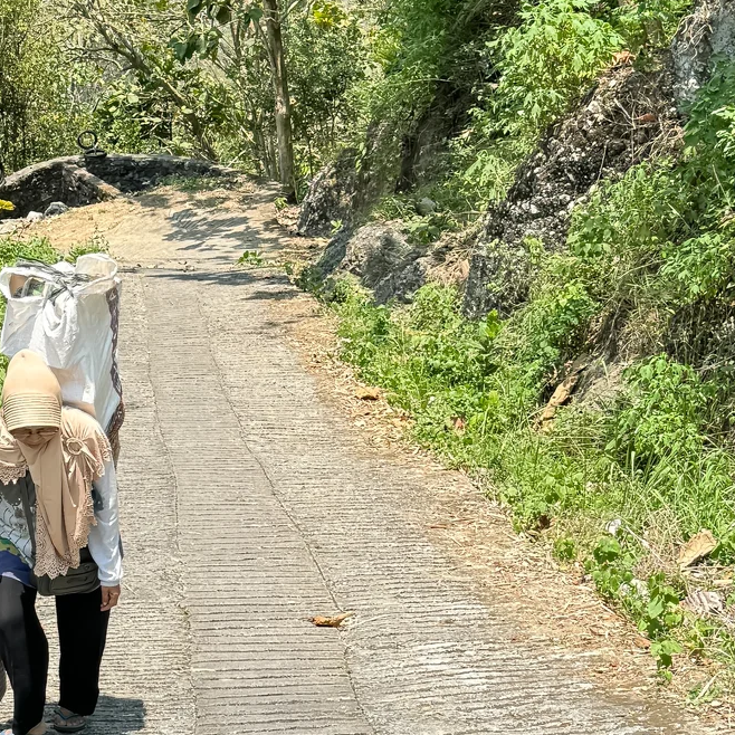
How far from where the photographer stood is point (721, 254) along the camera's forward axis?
8.74 meters

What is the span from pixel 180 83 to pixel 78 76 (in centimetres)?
211

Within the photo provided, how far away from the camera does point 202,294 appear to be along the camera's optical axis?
16885 mm

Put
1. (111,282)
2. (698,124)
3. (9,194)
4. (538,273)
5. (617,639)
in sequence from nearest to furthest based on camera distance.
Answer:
(111,282) < (617,639) < (698,124) < (538,273) < (9,194)

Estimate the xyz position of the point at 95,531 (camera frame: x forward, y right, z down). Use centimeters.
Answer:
(520, -101, 61)

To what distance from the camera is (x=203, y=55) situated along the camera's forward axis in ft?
74.3

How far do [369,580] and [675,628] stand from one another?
176 centimetres

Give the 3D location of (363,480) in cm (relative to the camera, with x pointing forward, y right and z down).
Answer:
(1003, -3, 80)

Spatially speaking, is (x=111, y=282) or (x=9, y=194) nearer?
(x=111, y=282)

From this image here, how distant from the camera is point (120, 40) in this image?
26.2 m

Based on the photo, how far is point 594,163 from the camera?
11.3m

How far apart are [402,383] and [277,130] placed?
39.6ft

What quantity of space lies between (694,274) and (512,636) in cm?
283

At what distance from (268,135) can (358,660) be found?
20.3 metres

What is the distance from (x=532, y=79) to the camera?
11.7m

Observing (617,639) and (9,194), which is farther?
(9,194)

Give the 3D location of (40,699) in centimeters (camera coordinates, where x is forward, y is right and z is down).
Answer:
(528, -123, 125)

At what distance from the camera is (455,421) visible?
10841 mm

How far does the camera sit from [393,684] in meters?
6.40

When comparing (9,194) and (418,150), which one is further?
(9,194)

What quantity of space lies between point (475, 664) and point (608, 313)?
4209 millimetres

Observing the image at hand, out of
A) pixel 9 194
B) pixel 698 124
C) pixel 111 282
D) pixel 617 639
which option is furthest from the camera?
pixel 9 194

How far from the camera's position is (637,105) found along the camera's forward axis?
11034 millimetres
